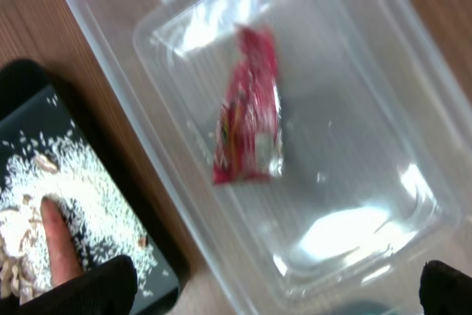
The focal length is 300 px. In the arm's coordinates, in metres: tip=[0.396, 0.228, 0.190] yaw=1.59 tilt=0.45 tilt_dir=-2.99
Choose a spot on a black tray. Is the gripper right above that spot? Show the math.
Black tray: at (22, 110)
Going straight down, the gripper lands at: (291, 200)
Gap right in the image ≈ -0.283 m
Gap up in the image ≈ 0.088 m
Image right, in the arm's axes = (cos(yaw), sin(yaw)) = (cos(1.59), sin(1.59)) = (-0.019, 1.000)
Image up, in the arm's axes = (-sin(yaw), cos(yaw)) = (-1.000, -0.019)
Move = gap right · image right + gap up · image up = -0.283 · (-0.019, 1.000) + 0.088 · (-1.000, -0.019) = (-0.083, -0.285) m
Goal = tip + move = (0.396, 0.228) + (-0.083, -0.285) = (0.313, -0.057) m
Length of the move = √((-0.083)² + (-0.285)²) = 0.297 m
Lined up (within 0.02 m)? 0.297 ≥ 0.02, so no
